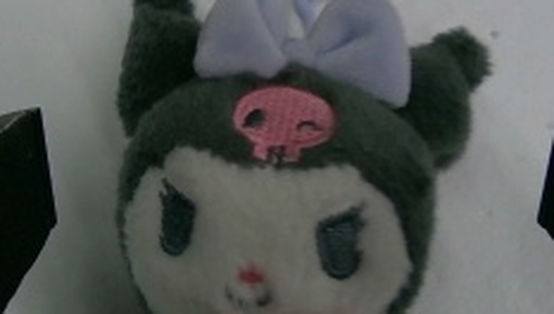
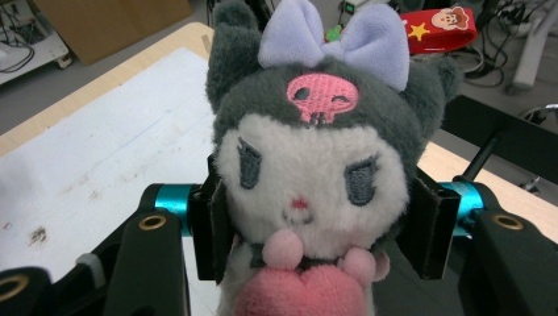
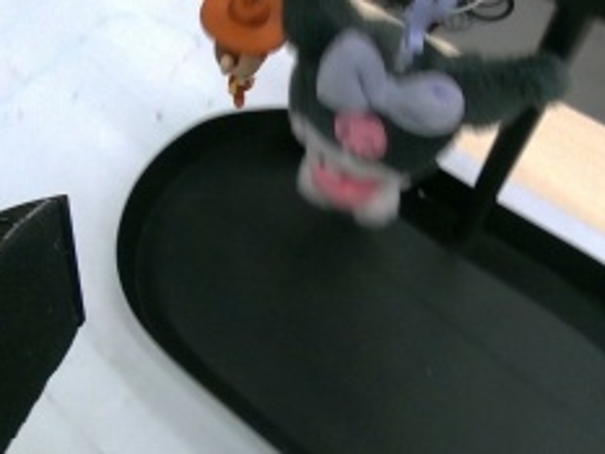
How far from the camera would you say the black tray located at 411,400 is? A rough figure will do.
around 10 inches
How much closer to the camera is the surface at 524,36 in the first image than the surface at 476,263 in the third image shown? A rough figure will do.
5 inches
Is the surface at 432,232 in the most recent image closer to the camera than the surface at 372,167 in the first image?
no
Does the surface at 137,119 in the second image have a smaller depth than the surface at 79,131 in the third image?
no
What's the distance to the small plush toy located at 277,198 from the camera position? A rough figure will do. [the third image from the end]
around 3 inches
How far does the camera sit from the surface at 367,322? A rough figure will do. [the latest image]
around 11 inches
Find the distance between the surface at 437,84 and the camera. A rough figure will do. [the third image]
around 7 inches
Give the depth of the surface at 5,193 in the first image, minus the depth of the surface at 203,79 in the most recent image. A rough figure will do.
-11 inches
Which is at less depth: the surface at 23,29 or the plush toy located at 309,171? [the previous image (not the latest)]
the plush toy located at 309,171
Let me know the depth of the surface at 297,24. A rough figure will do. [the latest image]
around 7 inches
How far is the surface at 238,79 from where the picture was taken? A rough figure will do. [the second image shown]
around 3 inches
